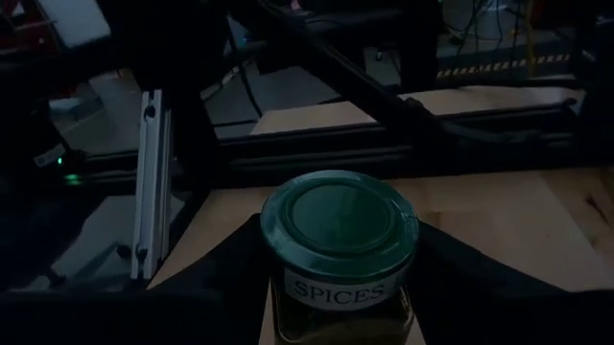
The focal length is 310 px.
The scene depth at the spot at (321, 268) is 74 millimetres.
The estimated distance from the spot at (359, 264) to the spot at (432, 206) is 179 millimetres.
The range from the camera to the spot at (274, 293) is 86 millimetres.
From the camera, the spot at (90, 161) is more distant than the spot at (359, 264) by 325 millimetres.
Relative to the camera, the spot at (153, 164) sits at a depth of 250 millimetres.
